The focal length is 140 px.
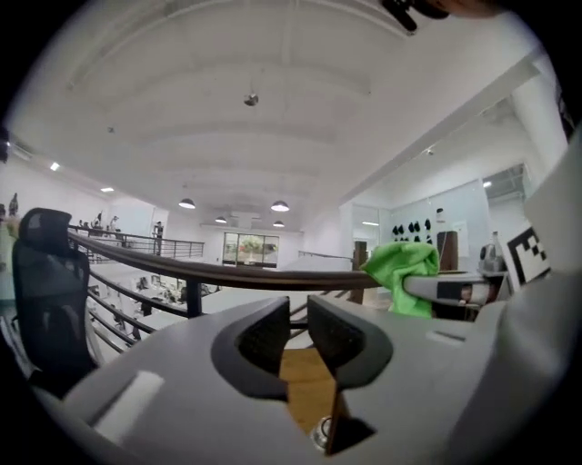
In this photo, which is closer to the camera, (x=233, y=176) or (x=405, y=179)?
(x=405, y=179)

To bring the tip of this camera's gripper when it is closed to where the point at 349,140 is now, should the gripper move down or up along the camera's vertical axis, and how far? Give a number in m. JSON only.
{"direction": "up", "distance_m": 1.773}

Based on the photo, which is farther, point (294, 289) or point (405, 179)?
point (405, 179)

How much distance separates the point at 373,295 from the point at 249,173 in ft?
16.097

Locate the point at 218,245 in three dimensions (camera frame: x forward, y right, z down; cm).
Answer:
(557.6, -330.2, 68.3)

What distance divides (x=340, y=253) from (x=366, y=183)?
1705mm

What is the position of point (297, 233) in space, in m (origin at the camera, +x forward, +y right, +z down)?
(6.226, 0.206, 0.164)

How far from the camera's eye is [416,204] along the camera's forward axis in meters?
2.560

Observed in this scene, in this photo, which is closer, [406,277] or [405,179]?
[406,277]

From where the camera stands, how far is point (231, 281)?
492 millimetres

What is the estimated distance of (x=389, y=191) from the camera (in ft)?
10.629

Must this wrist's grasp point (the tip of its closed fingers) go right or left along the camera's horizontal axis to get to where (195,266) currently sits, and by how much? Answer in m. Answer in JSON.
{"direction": "left", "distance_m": 0.396}

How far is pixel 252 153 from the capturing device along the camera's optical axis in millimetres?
3116

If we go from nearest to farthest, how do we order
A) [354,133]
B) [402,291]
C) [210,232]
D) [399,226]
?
[402,291] < [354,133] < [399,226] < [210,232]

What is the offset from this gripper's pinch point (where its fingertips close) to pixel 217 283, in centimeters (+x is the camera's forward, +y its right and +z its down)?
(36.8, -30.6, 15.9)

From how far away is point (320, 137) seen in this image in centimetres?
264.0

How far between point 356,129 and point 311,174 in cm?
208.6

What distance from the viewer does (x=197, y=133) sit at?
2.322 meters

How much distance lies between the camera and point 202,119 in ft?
6.583

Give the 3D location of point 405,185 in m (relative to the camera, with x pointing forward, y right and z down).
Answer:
(2.759, 2.792, -1.118)

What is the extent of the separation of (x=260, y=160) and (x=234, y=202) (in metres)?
2.647

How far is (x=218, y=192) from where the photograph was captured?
4.782 m

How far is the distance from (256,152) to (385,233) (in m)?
4.014

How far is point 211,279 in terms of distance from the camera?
47.0 centimetres

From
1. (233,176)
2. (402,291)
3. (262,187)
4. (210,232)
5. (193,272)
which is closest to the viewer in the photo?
(402,291)

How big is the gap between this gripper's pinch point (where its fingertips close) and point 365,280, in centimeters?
56.0

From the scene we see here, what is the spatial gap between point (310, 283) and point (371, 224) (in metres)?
3.587
